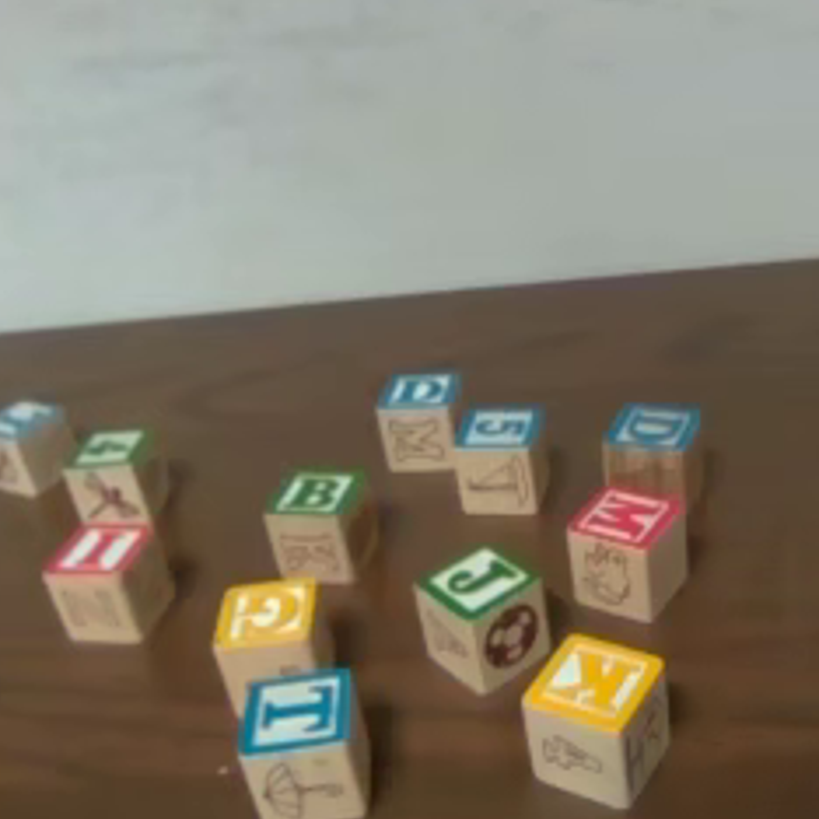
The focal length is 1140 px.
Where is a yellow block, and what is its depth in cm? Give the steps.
Position in the image: (600, 677)
Edge pixels: (542, 666), (642, 698)
Span in the image = √((642 − 542)² + (698 − 666)²) = 105 px
True span ≈ 3.0 cm
Depth = focal length × true span / span in the image = 1140 × 3.0 / 105 = 32.6 cm
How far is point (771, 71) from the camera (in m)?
0.555
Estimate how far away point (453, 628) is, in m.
0.348
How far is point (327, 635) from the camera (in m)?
0.366
